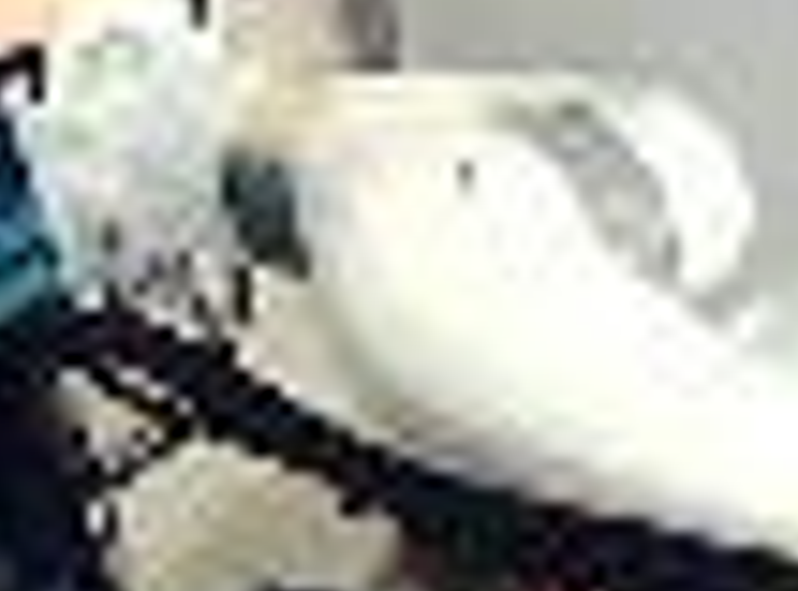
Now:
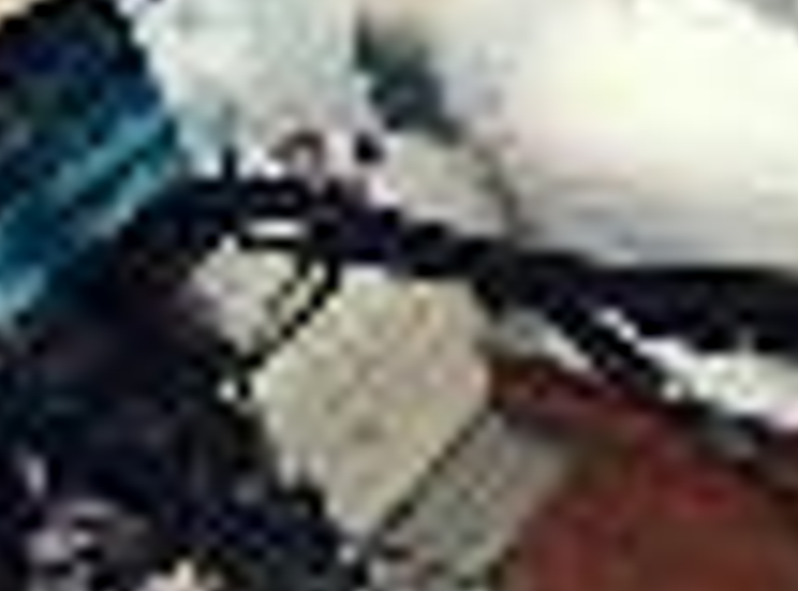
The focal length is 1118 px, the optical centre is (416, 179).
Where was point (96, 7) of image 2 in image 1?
out of view
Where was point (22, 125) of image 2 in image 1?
out of view
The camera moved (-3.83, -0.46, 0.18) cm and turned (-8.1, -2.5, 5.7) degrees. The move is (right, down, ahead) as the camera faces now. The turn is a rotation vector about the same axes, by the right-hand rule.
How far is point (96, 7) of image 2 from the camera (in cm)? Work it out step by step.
Same point in image 1: out of view, so can't triangulate
Depth by eye ≈ 49.8 cm
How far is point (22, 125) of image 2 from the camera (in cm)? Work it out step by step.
Same point in image 1: out of view, so can't triangulate
Depth by eye ≈ 48.7 cm
